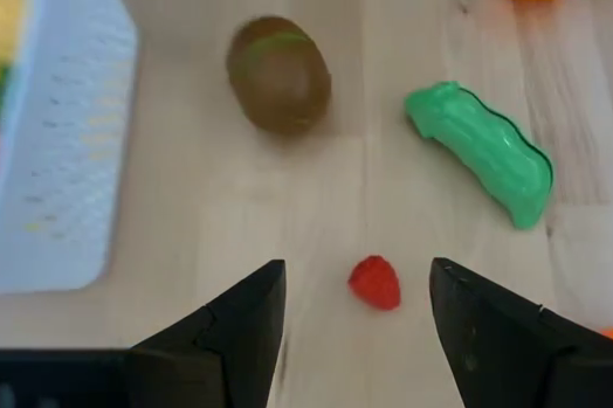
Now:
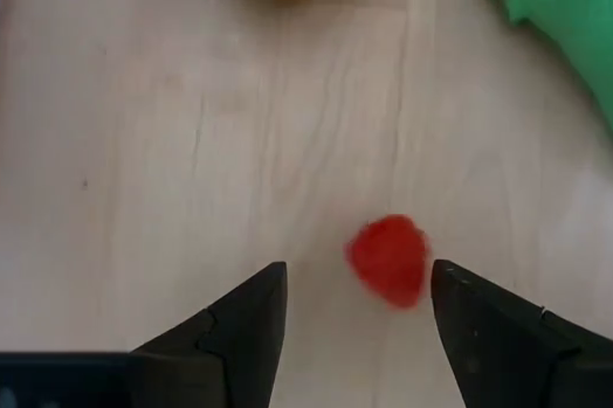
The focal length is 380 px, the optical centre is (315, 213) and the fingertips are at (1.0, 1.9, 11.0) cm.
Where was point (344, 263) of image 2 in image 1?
[343, 289]
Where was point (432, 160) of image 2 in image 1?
[389, 222]
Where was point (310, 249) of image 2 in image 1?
[320, 283]
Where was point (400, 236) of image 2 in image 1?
[378, 268]
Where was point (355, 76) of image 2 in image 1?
[337, 176]
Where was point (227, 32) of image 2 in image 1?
[260, 156]
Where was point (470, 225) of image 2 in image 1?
[418, 258]
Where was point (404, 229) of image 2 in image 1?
[379, 263]
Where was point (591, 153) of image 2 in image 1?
[482, 212]
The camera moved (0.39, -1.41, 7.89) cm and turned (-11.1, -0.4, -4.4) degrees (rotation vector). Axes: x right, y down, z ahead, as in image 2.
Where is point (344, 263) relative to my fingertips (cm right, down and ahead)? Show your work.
Same point in image 1: (343, 289)
Lens distortion: small
Corrected for the turn = (343, 289) rotated by (11.1, 0.4, 4.4) degrees = (342, 216)
Disparity in y = 216 − 263 = -47 px
Pixels from centre = 216 − 213 = 3 px
Depth = (focal length × move down − pixels from centre × move ahead) / disparity = (380 × (-1.41) − 3 × 7.89) / (-47) = (-535.8 − 23.67) / (-47) = -559.47 / (-47) = 11.9 cm
Right of the camera = (x − centre x) × depth / focal length = (344 − 315) × 11.9 / 380 = 0.9 cm
Down from the camera = (y − centre y) × depth / focal length = (263 − 213) × 11.9 / 380 = 1.6 cm
From the fingertips = (right, down, depth) − fingertips = (0.9, 1.6, 11.9) − (1.0, 1.9, 11.0) = (-0.1, -0.3, 0.9) cm
Between the fingers? maybe
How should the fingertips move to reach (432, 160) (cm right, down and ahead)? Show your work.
Same point in image 1: (389, 222)
Lens distortion: small
Corrected for the turn = (389, 222) rotated by (11.1, 0.4, 4.4) degrees = (395, 154)
Disparity in x = 395 − 432 = -37 px
Pixels from centre = 395 − 315 = 80 px
Depth = (focal length × move right − pixels from centre × move ahead) / disparity = (380 × 0.39 − 80 × 7.89) / (-37) = (148.2 − 631.2) / (-37) = -483 / (-37) = 13.1 cm
Right of the camera = (x − centre x) × depth / focal length = (432 − 315) × 13.1 / 380 = 4.0 cm
Down from the camera = (y − centre y) × depth / focal length = (160 − 213) × 13.1 / 380 = -1.8 cm
From the fingertips = (right, down, depth) − fingertips = (4.0, -1.8, 13.1) − (1.0, 1.9, 11.0) = (3.0, -3.7, 2.1) cm
Between the fingers? no
